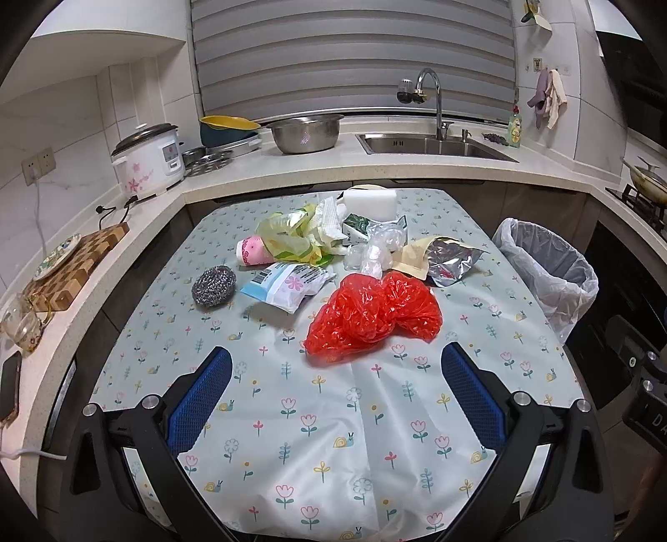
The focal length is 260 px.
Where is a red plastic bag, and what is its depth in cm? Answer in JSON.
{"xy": [367, 307], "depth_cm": 24.5}
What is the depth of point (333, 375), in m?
0.262
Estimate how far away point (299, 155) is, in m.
0.776
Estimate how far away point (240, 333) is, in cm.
31.8
